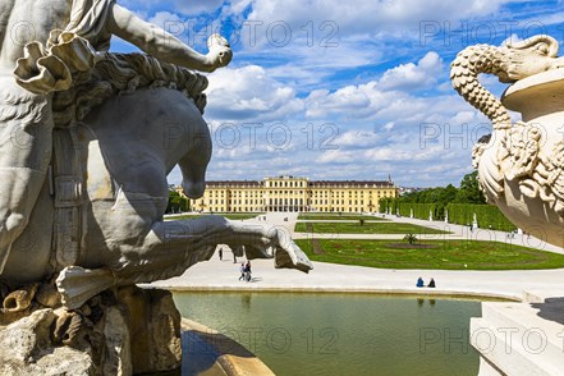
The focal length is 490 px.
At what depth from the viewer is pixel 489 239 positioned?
28.0 meters

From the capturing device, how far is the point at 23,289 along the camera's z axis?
3.87 metres

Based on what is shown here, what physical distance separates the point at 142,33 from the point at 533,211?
10.8 feet

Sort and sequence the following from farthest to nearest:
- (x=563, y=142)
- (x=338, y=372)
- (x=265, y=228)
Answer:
(x=338, y=372)
(x=265, y=228)
(x=563, y=142)

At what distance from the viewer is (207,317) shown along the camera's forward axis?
919 cm

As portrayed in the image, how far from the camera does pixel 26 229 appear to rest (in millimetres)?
3865

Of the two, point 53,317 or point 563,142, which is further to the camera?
point 53,317

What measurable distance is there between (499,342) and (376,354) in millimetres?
3626

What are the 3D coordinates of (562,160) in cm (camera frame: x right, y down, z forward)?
(143, -14, 247)

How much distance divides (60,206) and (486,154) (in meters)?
3.20

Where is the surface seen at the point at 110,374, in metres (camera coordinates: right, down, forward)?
(-1.44, 1.56, 4.17)

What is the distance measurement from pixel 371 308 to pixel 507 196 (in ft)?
23.3

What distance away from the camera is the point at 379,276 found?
13.8 metres

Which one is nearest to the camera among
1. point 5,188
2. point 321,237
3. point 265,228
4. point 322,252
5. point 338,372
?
point 5,188

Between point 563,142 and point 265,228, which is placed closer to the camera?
point 563,142

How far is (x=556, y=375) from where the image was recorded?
106 inches

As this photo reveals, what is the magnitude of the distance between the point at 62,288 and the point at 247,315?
19.4 ft

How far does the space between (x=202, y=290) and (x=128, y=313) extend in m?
7.00

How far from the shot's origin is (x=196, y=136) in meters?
4.72

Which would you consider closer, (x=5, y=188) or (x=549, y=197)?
(x=549, y=197)

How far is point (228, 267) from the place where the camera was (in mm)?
16253

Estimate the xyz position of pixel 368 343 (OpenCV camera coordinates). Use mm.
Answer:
(1274, 2270, 7201)

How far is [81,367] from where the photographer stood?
366 cm
